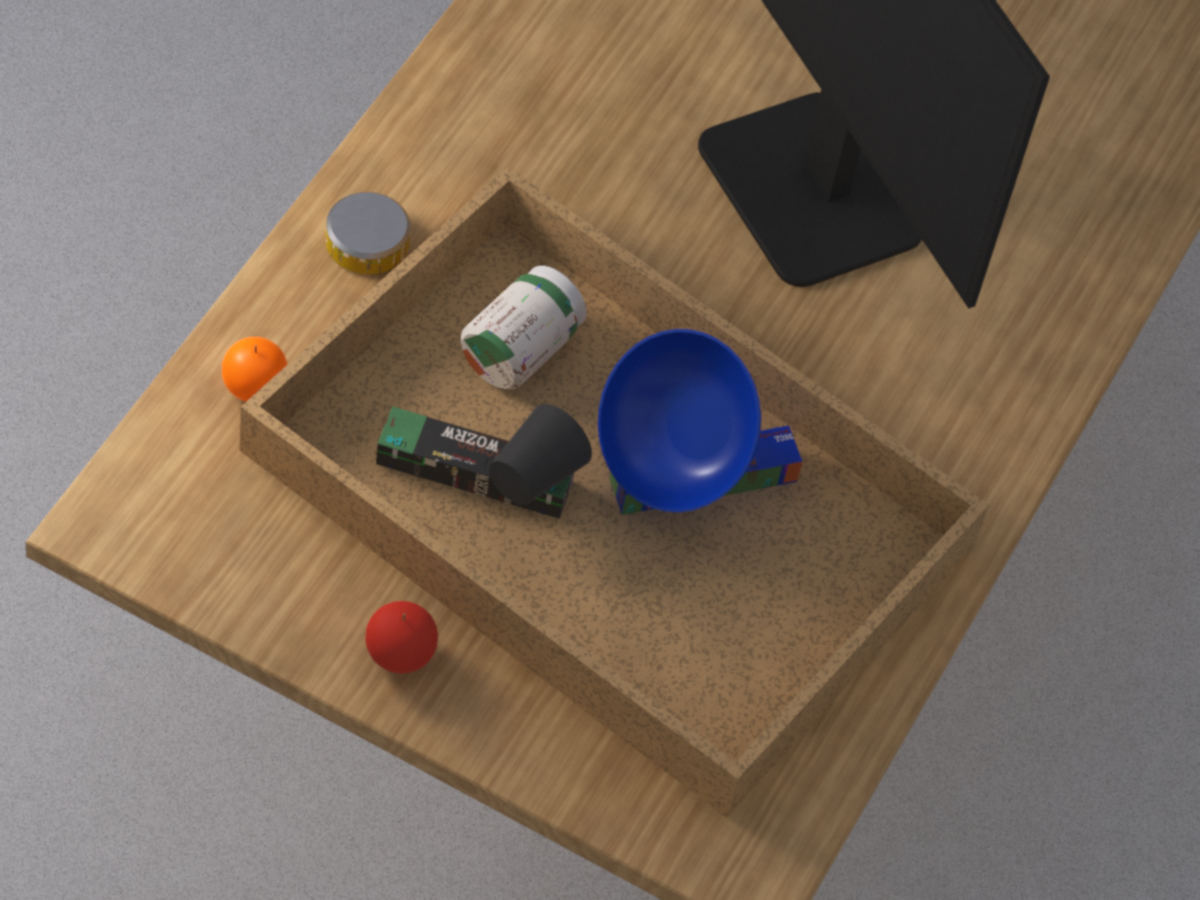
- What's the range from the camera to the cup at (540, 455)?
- 3.28 m
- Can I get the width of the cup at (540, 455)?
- 0.06 m
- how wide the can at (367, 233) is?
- 0.08 m
